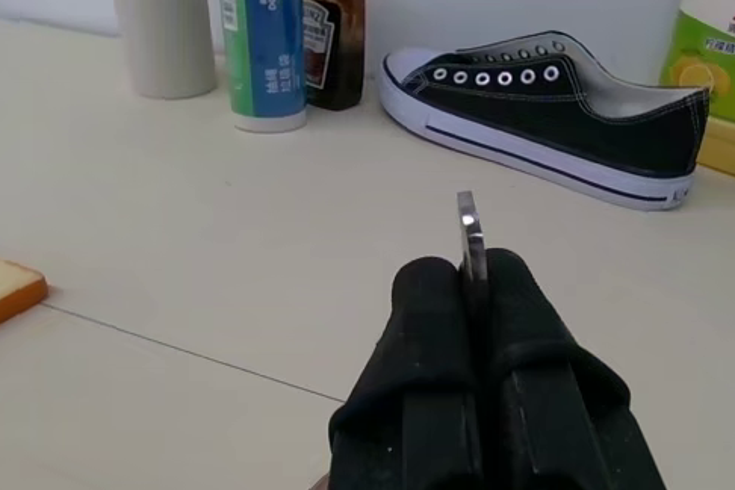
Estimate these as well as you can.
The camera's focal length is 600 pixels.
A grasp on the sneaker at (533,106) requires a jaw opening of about 10.1cm.
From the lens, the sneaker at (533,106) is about 43.1cm away.
